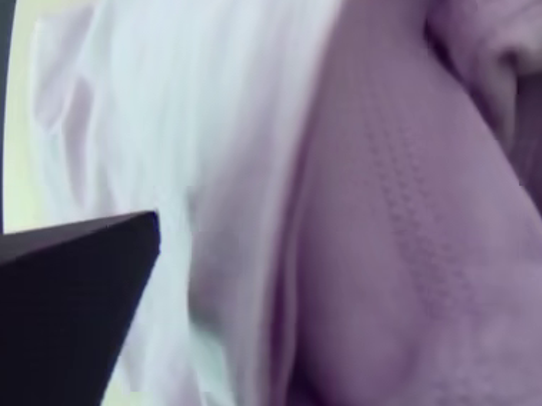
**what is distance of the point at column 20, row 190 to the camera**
562 millimeters

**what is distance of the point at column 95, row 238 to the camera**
82 millimeters

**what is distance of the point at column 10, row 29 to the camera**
1438 millimeters

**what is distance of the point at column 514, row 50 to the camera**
68 millimeters

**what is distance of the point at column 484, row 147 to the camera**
70 millimeters

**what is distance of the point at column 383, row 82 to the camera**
71 millimeters

